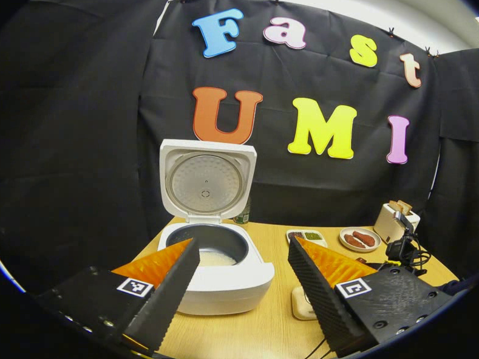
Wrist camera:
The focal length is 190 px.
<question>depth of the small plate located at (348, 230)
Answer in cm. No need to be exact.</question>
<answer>Approximately 71 cm</answer>
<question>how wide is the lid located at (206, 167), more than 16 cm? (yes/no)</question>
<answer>Yes</answer>
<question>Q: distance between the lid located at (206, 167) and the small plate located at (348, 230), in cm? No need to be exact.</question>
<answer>Approximately 67 cm</answer>
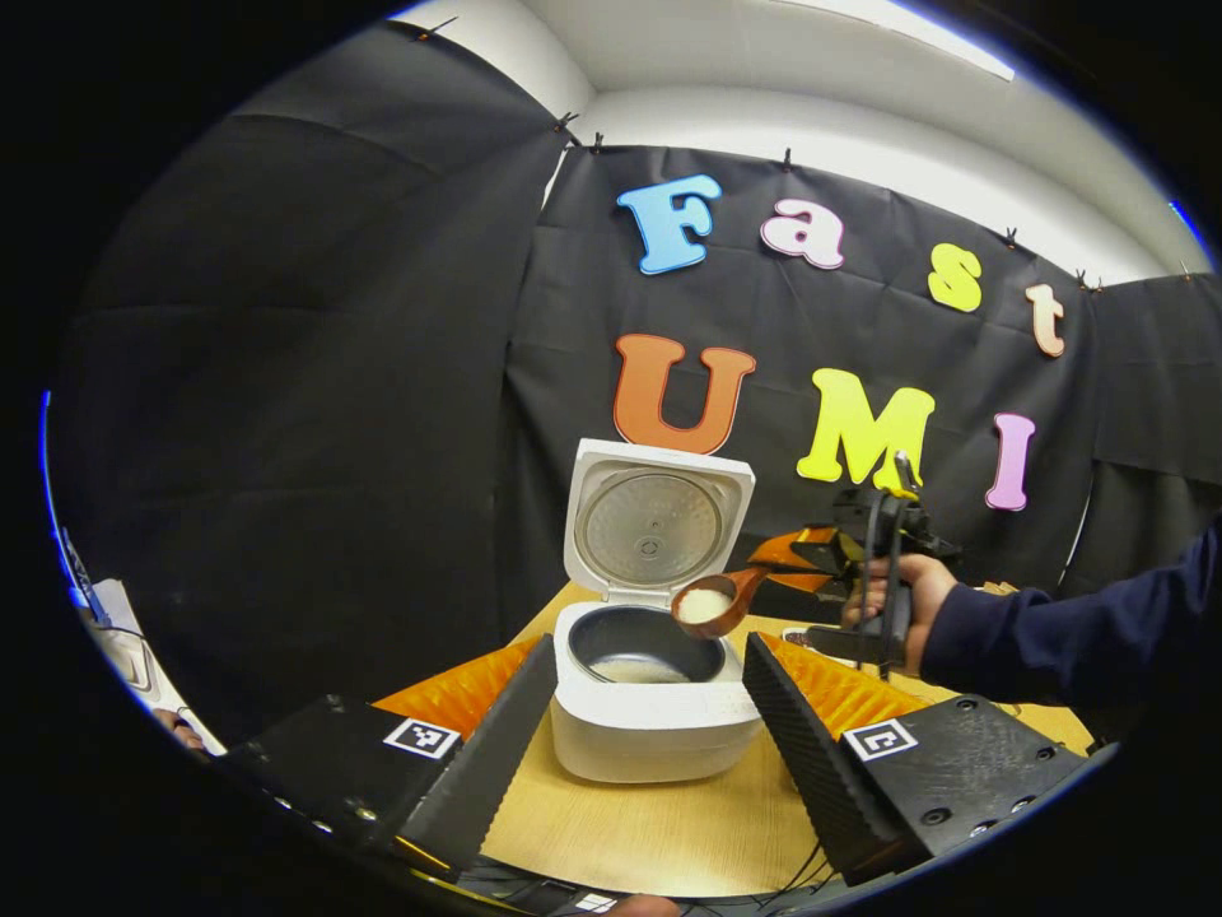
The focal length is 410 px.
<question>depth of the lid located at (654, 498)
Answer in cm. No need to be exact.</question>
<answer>Approximately 49 cm</answer>
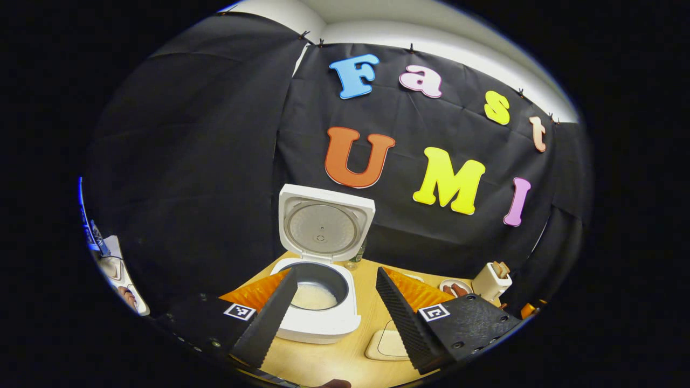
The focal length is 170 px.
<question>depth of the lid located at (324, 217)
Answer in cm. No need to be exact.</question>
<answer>Approximately 40 cm</answer>
